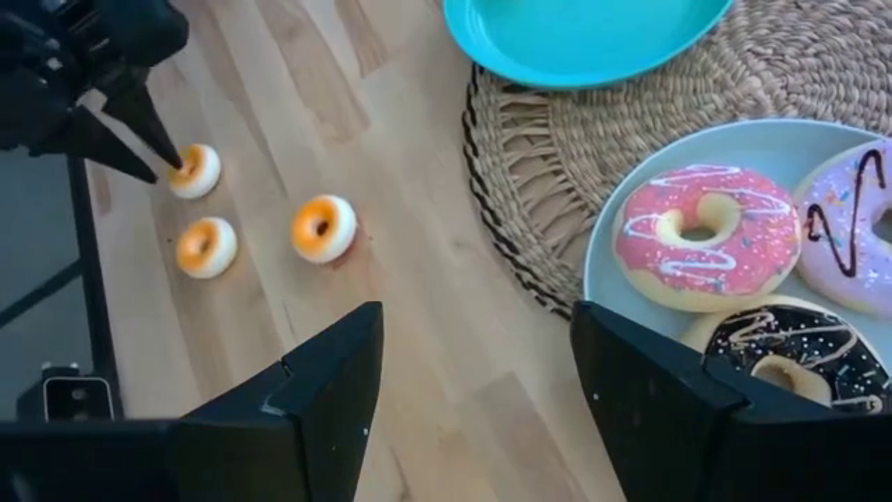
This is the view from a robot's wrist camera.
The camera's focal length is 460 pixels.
(1) What advance is still needed to bring the fingertips level with the pink donut @ (711, 230)? Use metres. Number only.
Solution: 0.124
(2) Left of the end effector or right of it, where's the light-blue plate @ (629, 286)?
Solution: right
(3) What forward advance puts the fingertips level with the light-blue plate @ (629, 286)? Use metres. Number only.
Solution: 0.125
